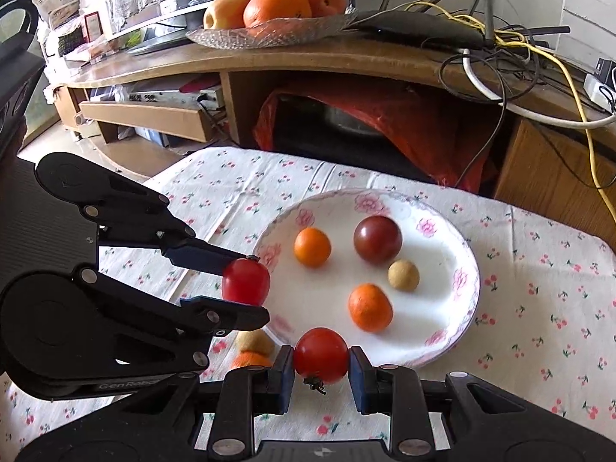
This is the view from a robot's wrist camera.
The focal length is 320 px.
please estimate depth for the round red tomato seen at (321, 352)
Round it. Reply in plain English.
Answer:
The scene depth at the round red tomato seen at (321, 352) is 0.14 m.
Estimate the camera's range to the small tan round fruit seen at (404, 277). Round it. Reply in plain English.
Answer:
The small tan round fruit seen at (404, 277) sits 0.24 m from the camera.
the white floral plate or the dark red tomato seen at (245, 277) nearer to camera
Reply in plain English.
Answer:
Measured from the camera, the closer of the white floral plate and the dark red tomato seen at (245, 277) is the dark red tomato.
